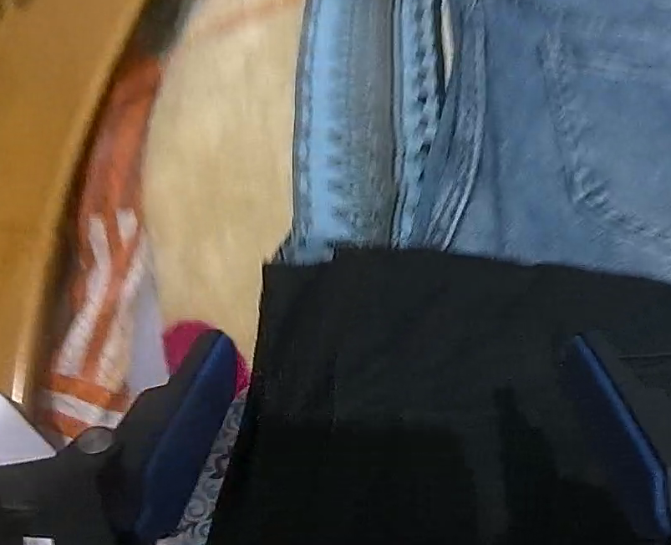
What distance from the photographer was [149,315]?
25.3cm

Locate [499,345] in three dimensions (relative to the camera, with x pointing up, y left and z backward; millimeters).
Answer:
(-25, -54, -164)

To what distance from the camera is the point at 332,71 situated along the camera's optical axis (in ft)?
0.86

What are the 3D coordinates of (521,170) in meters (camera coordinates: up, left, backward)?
(0.047, -0.087, -0.229)

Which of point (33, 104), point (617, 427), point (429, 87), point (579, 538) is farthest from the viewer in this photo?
point (33, 104)

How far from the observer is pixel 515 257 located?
214 mm

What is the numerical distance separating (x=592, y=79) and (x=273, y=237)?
0.633 ft

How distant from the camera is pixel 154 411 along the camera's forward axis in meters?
0.09

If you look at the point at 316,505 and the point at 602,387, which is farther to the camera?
the point at 316,505

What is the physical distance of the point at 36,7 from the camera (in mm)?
347

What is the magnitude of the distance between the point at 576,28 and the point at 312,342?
9.25 inches

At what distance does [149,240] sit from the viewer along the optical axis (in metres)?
0.23

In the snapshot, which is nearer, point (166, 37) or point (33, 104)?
point (33, 104)

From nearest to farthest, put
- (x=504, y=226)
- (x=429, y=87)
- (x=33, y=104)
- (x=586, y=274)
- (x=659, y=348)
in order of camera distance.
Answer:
(x=659, y=348)
(x=586, y=274)
(x=504, y=226)
(x=429, y=87)
(x=33, y=104)

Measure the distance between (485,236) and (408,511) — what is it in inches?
4.87

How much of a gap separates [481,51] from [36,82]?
30.5 cm

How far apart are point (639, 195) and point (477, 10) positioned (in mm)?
137

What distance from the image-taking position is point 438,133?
0.832 feet

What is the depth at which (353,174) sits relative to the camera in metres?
0.24

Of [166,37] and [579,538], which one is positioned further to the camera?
[166,37]

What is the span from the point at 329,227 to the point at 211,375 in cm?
11.7

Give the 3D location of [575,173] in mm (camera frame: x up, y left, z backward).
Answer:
(47, -116, -228)

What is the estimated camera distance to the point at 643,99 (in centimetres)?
23.7
